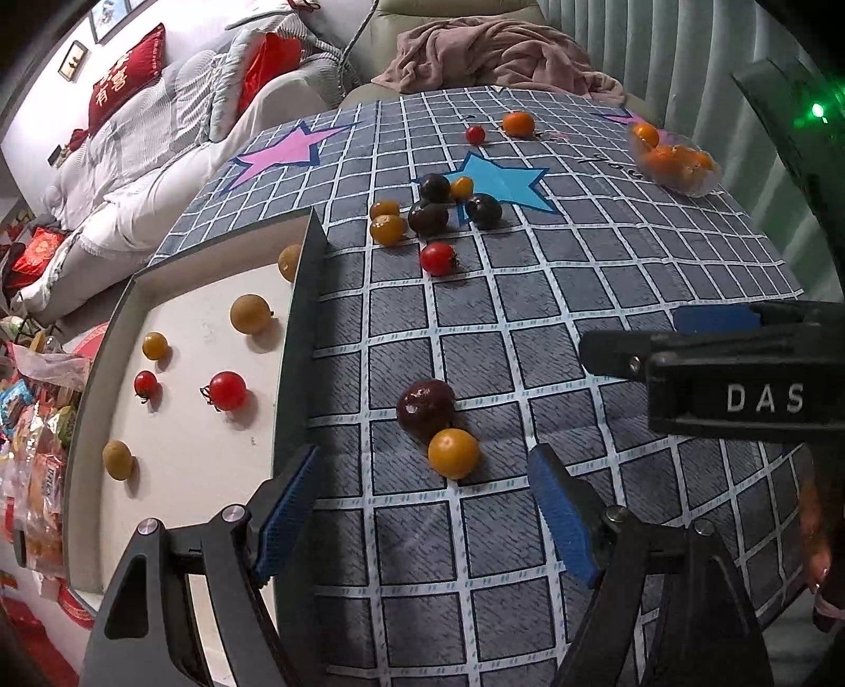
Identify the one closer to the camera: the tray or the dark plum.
The dark plum.

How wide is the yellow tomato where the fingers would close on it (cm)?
2.2 cm.

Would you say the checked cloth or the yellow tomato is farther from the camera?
The checked cloth.

